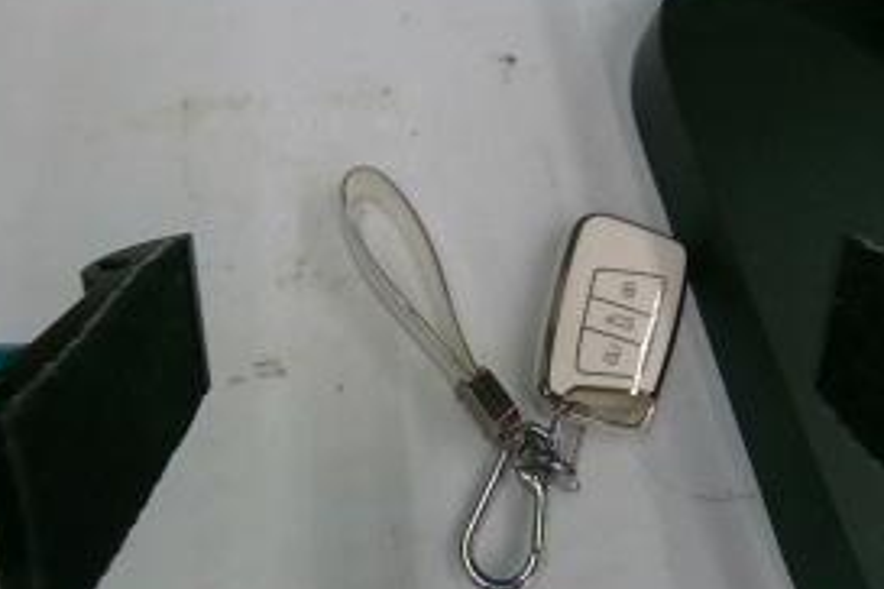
Q: Tell me how wide the fob @ (623, 276) is.
A: around 37 mm
Q: Give me the range from the camera to the fob @ (623, 276).
A: around 213 mm
